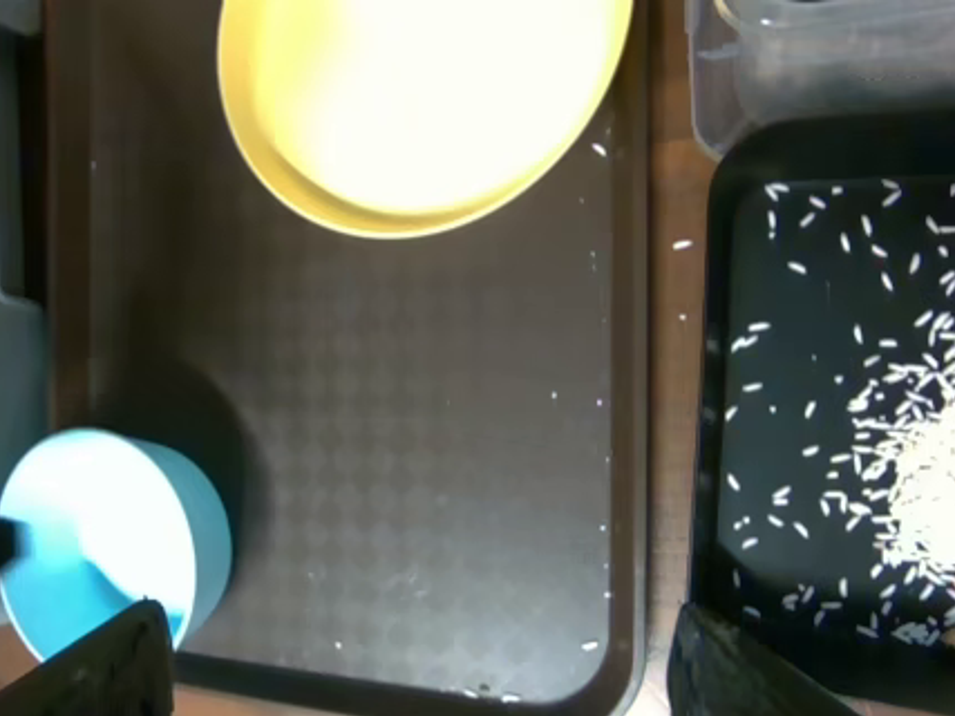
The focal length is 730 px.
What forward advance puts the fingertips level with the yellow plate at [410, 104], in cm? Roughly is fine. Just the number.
27
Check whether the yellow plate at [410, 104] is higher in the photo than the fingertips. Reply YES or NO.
YES
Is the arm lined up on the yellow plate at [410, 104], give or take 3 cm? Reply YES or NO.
NO
